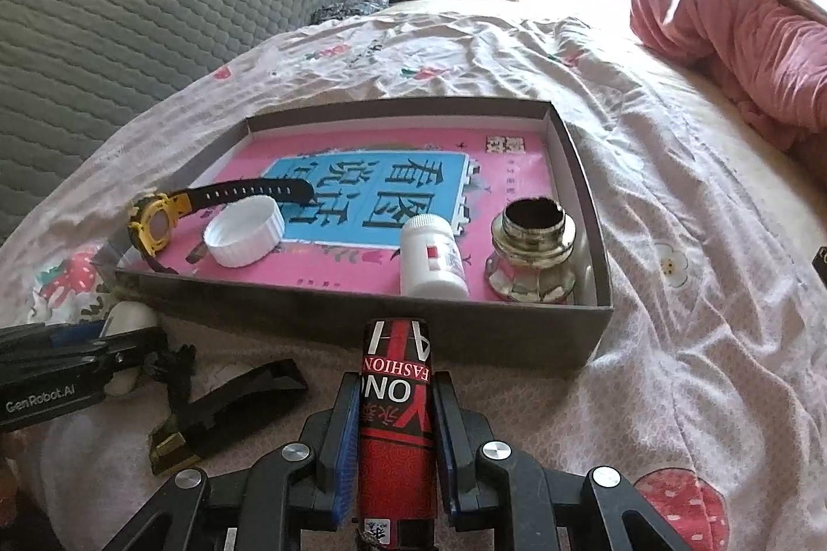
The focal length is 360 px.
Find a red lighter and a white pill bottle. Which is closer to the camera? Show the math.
Red lighter: at (397, 504), depth ≈ 8.9 cm
White pill bottle: at (429, 260), depth ≈ 13.9 cm
Depths: 8.9 < 13.9
Closer: red lighter
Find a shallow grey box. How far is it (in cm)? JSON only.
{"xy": [529, 336], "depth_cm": 12.3}
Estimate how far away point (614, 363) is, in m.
0.121
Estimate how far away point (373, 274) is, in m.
0.179
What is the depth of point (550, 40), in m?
0.530
